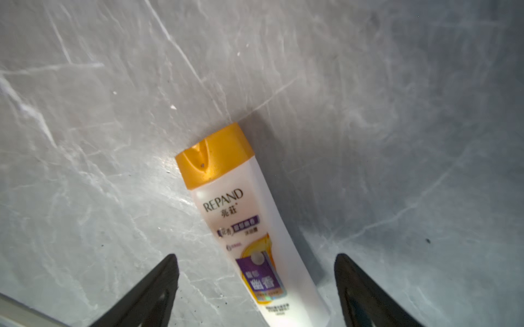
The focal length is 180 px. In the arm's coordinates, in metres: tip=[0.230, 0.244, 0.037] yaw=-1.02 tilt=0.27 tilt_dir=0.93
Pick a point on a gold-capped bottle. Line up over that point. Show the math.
Gold-capped bottle: pixel (249, 226)
Spot straight below the gripper: (257, 263)
Error right in the picture: about -0.005 m
Error up in the picture: about 0.019 m
Picture right, in the arm's axes = (cos(yaw), sin(yaw)) = (cos(-1.02), sin(-1.02)) = (0.523, -0.852)
Picture up, in the arm's axes = (-sin(yaw), cos(yaw)) = (0.852, 0.523)
Move = error right * picture right + error up * picture up = -0.005 * (0.523, -0.852) + 0.019 * (0.852, 0.523) = (0.014, 0.014) m
Target = tip + move = (0.230, 0.244) + (0.014, 0.014) = (0.244, 0.258) m
Length of the move = sqrt(0.014^2 + 0.014^2) = 0.01980 m
Lined up before the move (within 0.02 m)? 0.01980 < 0.02, so yes
